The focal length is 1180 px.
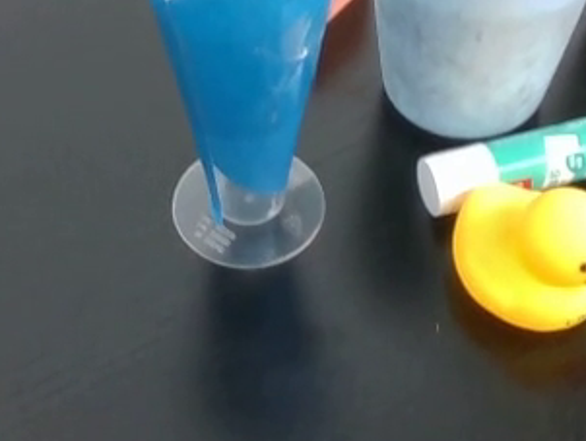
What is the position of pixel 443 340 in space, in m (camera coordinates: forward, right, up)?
(0.387, 0.049, -0.039)

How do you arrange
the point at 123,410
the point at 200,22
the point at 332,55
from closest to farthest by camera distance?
the point at 200,22
the point at 123,410
the point at 332,55

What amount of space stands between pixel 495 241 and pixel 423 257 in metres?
0.032

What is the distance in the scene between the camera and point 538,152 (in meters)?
0.415

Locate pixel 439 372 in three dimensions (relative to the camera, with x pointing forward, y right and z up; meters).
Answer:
(0.380, 0.047, -0.048)

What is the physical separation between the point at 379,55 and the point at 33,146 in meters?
0.142

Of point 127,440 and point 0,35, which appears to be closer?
point 127,440

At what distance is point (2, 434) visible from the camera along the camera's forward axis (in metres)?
0.368

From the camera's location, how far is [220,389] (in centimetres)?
37.7

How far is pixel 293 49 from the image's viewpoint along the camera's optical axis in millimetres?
333

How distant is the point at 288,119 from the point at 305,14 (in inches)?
2.04

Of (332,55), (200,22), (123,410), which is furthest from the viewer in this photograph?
(332,55)

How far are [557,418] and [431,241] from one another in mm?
77

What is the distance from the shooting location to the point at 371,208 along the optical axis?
16.71 inches

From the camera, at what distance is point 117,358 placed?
0.385 meters

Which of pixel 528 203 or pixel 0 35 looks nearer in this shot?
pixel 528 203

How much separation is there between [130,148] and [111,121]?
0.69 inches

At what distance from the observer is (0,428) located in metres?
0.369

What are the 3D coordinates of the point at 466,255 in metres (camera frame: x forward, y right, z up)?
(0.392, 0.057, -0.012)

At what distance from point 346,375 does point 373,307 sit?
1.11 inches

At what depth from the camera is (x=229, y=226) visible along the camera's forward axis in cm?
41.7

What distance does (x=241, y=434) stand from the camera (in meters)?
0.367

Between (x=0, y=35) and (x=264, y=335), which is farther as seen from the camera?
(x=0, y=35)
